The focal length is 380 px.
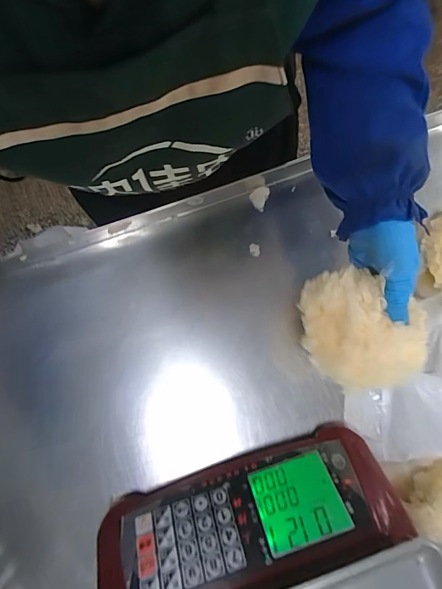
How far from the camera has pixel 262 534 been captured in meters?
0.38

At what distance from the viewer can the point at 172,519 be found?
410 mm

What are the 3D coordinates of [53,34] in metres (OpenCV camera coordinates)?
(-0.098, -0.151, 0.219)

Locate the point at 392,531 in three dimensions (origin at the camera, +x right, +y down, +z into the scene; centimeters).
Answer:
(16.8, 23.2, 36.8)

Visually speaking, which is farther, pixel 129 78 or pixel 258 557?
pixel 258 557

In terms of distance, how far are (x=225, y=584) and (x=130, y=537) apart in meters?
0.11

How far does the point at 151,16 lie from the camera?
22.3 cm

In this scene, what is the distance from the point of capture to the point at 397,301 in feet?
1.14

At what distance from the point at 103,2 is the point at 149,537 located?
0.46 m

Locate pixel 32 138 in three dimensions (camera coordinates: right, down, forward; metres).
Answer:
(-0.136, -0.113, 0.271)

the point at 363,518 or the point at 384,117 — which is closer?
the point at 384,117

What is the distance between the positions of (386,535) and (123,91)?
451 mm

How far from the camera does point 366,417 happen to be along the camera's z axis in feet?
1.56

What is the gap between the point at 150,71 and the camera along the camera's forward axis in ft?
0.83

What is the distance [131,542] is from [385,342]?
33.2 centimetres

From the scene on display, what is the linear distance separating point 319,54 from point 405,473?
0.48 metres

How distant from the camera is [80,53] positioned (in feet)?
0.76

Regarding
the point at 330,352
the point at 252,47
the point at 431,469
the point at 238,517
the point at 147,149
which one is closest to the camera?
the point at 252,47

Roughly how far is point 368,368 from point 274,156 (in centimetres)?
42.0

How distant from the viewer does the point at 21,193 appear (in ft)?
4.75

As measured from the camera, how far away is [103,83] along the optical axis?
0.823ft

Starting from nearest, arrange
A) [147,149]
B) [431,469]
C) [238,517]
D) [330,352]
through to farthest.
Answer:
[147,149] < [330,352] < [238,517] < [431,469]

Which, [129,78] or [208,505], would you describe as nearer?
[129,78]
